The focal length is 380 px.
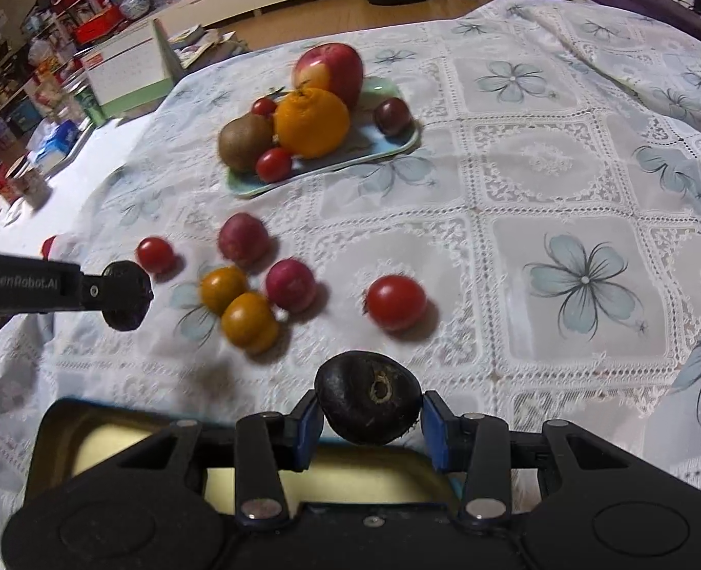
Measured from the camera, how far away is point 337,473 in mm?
200

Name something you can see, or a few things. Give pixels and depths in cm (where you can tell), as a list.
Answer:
- lace floral cloth (571, 174)
- yellow-lined tin (381, 473): 19.4 cm

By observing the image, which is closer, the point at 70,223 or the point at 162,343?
the point at 162,343

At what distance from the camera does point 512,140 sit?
0.307m

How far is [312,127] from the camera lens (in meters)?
0.321

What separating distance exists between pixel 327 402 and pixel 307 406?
0.012 meters

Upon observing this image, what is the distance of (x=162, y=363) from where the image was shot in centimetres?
25.5

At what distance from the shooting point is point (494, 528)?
0.049 metres

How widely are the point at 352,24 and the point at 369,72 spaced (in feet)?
5.712

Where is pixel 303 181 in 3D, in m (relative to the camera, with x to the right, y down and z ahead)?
(-0.043, -0.094, 0.335)

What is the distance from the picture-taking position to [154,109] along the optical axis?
0.834 meters

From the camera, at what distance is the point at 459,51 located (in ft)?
1.389

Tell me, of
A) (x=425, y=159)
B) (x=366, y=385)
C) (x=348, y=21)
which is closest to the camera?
(x=366, y=385)

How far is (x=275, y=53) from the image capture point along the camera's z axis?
59.4cm

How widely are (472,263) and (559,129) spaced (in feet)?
0.615

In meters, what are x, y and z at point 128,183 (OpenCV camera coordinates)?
(-0.319, -0.149, 0.469)

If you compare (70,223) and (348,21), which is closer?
(70,223)

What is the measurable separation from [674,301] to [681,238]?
0.073 meters
